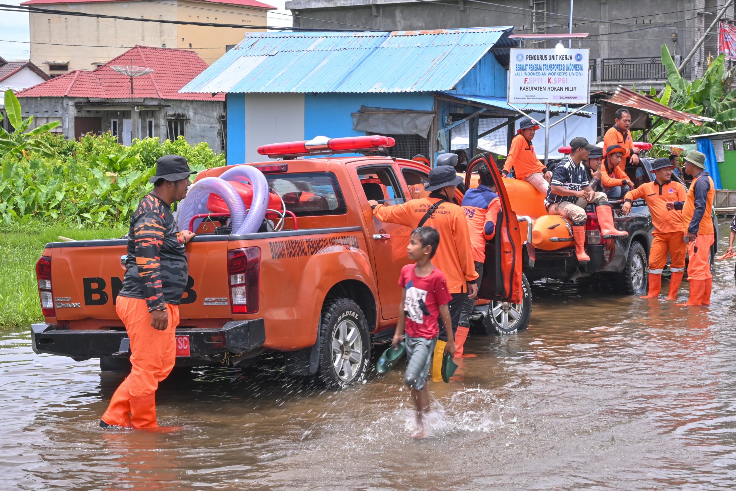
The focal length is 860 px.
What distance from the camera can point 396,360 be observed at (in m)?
7.51

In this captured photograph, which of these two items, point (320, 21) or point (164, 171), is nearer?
point (164, 171)

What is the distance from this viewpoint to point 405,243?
25.4ft

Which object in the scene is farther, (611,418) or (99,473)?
(611,418)

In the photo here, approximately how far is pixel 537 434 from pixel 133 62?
143 ft

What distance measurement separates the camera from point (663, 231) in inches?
444

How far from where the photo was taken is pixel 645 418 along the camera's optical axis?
606cm

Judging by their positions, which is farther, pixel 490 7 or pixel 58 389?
pixel 490 7

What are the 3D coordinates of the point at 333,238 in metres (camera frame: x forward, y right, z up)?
(6.75, -0.27, 0.06)

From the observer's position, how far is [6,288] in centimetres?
1069

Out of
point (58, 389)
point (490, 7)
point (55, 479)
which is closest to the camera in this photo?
point (55, 479)

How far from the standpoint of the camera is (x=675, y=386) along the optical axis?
700cm

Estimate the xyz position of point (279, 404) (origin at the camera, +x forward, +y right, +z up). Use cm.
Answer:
(657, -68, -122)

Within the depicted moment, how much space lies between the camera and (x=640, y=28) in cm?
3700

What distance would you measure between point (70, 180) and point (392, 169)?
1283cm

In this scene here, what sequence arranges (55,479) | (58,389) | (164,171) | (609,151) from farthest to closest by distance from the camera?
(609,151)
(58,389)
(164,171)
(55,479)

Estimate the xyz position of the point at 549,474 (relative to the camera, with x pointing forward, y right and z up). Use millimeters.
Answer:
(4902, 1036, -1305)

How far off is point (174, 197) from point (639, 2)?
1382 inches

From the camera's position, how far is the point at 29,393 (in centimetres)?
694

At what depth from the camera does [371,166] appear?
7.72 meters

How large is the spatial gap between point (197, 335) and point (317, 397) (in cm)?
122

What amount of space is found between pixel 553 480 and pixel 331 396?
2.29 meters

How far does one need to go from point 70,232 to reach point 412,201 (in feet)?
34.0
